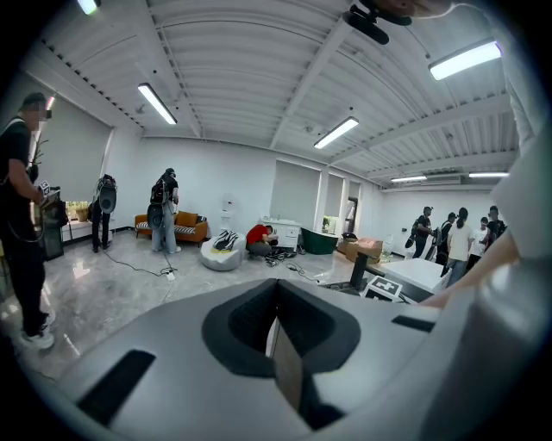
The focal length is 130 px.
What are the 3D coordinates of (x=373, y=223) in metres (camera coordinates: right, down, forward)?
(3.968, 0.237, 4.517)

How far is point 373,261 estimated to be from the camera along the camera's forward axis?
289.6 centimetres

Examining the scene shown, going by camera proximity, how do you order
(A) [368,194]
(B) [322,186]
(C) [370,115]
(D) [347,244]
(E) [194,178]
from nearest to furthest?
(C) [370,115], (E) [194,178], (D) [347,244], (B) [322,186], (A) [368,194]

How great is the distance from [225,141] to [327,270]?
3943mm

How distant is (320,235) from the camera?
319.3 cm

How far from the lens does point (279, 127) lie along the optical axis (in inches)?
87.60

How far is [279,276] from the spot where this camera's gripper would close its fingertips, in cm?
207.8

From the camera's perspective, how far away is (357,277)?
51.5 cm

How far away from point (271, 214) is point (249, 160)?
155.6 cm

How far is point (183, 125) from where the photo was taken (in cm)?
238.8

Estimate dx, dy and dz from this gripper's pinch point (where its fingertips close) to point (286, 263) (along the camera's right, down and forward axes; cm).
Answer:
(21.6, 86.4, 236.6)

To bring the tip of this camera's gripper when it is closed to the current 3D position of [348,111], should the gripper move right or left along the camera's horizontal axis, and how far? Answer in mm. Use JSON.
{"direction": "right", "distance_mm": 1202}

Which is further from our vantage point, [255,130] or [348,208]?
[348,208]

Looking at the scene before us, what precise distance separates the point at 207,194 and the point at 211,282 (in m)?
2.348

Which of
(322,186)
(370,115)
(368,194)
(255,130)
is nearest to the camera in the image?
(370,115)

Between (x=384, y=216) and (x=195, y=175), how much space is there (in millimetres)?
6907

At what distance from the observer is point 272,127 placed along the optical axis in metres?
2.534

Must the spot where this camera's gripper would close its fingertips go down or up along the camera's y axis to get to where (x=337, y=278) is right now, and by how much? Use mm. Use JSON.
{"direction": "down", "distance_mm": 1033}

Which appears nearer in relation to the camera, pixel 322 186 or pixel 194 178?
pixel 194 178

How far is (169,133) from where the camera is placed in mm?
2501

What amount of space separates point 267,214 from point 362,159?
3.142m

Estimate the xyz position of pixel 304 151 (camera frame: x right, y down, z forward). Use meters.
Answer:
(0.793, -1.851, 3.335)

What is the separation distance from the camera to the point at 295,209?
3.717 metres

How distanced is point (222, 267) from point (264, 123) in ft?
9.414

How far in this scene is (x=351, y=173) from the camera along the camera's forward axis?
4.076 metres

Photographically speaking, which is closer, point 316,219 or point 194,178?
point 194,178

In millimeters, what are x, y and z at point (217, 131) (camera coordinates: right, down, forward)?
(-1442, -2169, 2752)
